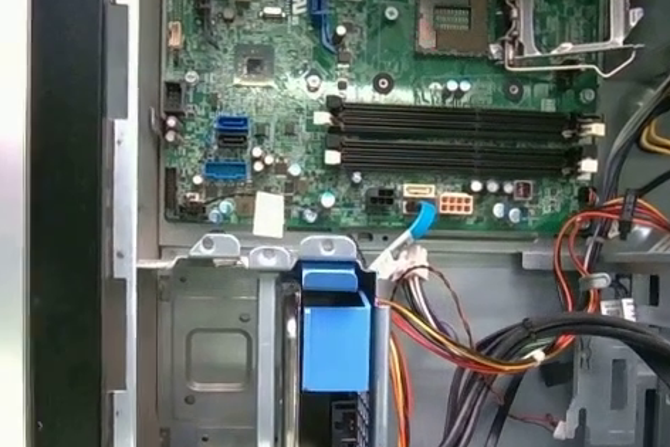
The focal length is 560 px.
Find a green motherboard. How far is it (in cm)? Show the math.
Position in the image: (335, 81)
Endpoints: (163, 74), (596, 82)
Apparent span = √((596 − 163)² + (82 − 74)²) = 433 px
Physical span ≈ 24.5 cm
Distance = focal length × physical span ÷ apparent span = 560 × 24.5 ÷ 433 = 31.7 cm
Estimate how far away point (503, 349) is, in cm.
28.2
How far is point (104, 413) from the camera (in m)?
0.156
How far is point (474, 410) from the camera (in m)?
0.281
